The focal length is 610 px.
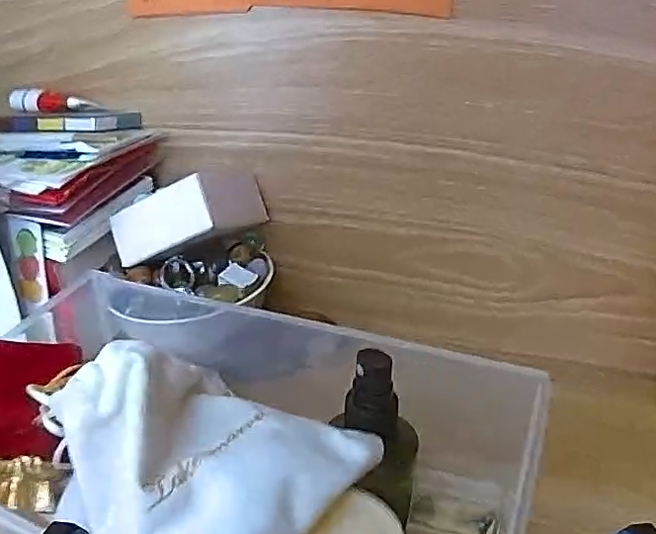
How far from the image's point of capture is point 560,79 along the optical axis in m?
0.313

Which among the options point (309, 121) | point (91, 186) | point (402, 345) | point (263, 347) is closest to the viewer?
point (402, 345)

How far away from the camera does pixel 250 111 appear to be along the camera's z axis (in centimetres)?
38.2

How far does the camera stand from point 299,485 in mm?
184

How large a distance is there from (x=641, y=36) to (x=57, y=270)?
359 millimetres

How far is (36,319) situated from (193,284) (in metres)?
0.098

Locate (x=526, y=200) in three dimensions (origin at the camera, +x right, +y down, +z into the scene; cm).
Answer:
(11.7, -4.2, 35.0)

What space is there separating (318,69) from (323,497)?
10.15 inches

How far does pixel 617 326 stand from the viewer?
0.360 meters

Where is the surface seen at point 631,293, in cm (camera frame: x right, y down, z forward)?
(18.9, 1.1, 34.9)

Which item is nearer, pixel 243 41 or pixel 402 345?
pixel 402 345

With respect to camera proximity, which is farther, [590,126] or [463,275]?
[463,275]

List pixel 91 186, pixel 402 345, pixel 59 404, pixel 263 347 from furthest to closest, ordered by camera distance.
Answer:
pixel 91 186
pixel 263 347
pixel 402 345
pixel 59 404

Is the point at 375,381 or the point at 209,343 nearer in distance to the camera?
the point at 375,381

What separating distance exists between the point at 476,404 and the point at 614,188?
0.158m

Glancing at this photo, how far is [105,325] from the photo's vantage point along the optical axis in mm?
353

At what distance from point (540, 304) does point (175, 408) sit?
0.848 feet

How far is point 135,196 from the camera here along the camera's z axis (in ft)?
1.275

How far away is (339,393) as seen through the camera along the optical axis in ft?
0.984

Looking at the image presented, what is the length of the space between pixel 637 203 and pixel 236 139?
0.829ft

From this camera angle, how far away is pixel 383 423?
0.230m

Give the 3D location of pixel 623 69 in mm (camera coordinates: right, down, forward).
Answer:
(160, -114, 297)

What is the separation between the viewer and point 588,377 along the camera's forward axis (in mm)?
370
